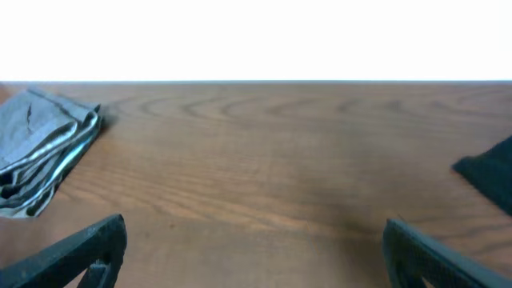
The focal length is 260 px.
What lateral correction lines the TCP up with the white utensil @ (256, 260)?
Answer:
white utensil not found
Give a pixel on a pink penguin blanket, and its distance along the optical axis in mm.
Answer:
no pink penguin blanket in view
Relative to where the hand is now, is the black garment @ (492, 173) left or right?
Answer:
right
